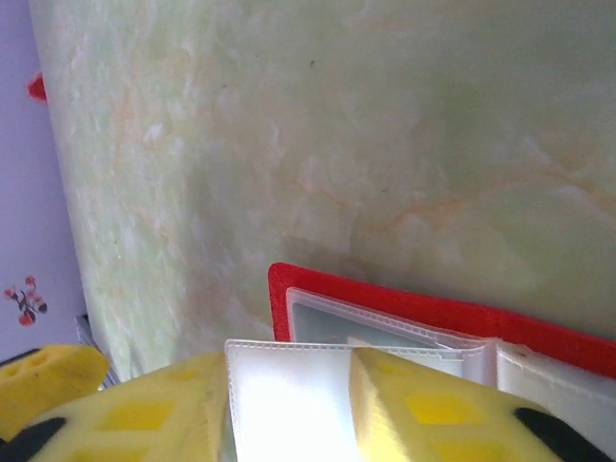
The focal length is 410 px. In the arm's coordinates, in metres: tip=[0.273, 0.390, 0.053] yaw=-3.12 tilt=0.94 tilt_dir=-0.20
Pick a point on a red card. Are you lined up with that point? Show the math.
Red card: at (581, 350)
Where the gripper would land, going straight down: (369, 330)
Error right in the image ≈ 0.043 m
Error up in the image ≈ 0.013 m (measured parallel to the ground, though from here the point appears below the landing spot)
Image right, in the arm's axes = (cos(yaw), sin(yaw)) = (cos(-3.12), sin(-3.12)) = (-1.000, -0.022)
Image up, in the arm's axes = (-sin(yaw), cos(yaw)) = (0.022, -1.000)
Move = error right × image right + error up × image up = 0.043 × (-1.000, -0.022) + 0.013 × (0.022, -1.000) = (-0.043, -0.014) m
Goal = tip + move = (0.273, 0.390) + (-0.043, -0.014) = (0.230, 0.376) m
Distance to move = √((-0.043)² + (-0.014)²) = 0.045 m
Lined up (within 0.02 m)? 0.045 ≥ 0.02, so no
